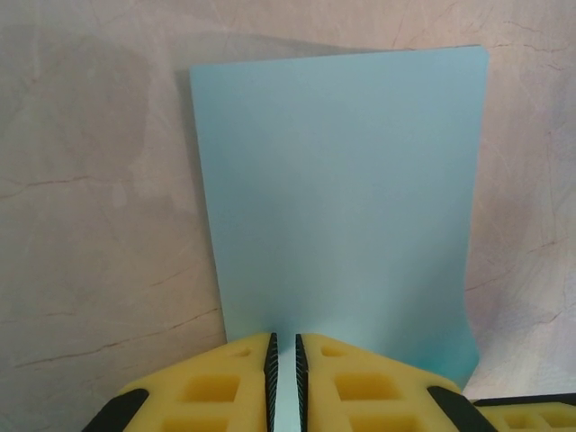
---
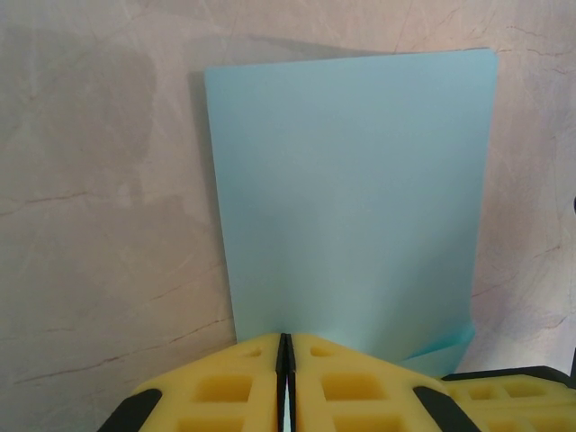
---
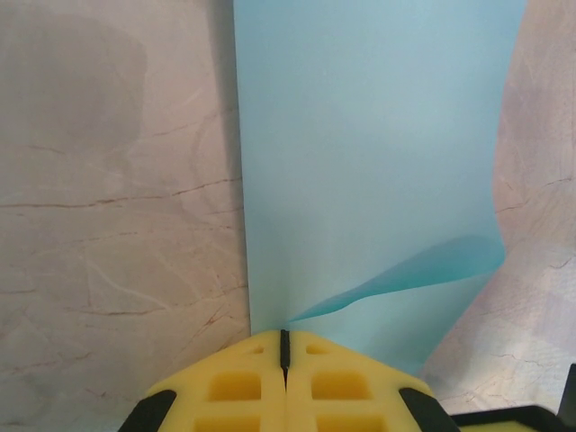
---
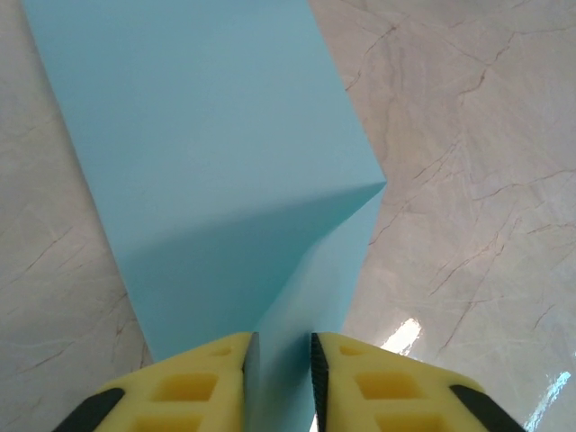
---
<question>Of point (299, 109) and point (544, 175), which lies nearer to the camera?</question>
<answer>point (299, 109)</answer>
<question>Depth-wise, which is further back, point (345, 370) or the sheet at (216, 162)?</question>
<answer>the sheet at (216, 162)</answer>
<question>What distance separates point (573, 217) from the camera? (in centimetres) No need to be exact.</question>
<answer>18 cm</answer>
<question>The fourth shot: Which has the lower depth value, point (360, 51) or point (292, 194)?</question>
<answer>point (292, 194)</answer>
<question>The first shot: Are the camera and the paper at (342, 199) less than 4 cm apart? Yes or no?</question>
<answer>no</answer>
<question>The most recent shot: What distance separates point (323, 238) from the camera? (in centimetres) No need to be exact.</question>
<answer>13 cm</answer>
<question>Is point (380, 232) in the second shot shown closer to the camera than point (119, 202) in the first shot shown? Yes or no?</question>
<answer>no</answer>
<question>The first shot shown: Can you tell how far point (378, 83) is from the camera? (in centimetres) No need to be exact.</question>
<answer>9 cm</answer>
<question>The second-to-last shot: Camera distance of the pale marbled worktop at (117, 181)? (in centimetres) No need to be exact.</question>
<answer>6 cm</answer>
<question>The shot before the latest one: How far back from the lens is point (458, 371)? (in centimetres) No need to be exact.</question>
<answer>16 cm</answer>
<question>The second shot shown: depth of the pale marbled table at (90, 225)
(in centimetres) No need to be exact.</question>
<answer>6 cm</answer>
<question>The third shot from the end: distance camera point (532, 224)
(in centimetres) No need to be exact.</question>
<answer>15 cm</answer>
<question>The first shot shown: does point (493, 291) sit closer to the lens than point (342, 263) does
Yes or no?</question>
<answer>no</answer>
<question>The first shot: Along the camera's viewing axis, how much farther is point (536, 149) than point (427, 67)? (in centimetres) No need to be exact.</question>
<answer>4 cm</answer>
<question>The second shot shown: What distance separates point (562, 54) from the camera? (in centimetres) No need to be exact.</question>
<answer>13 cm</answer>
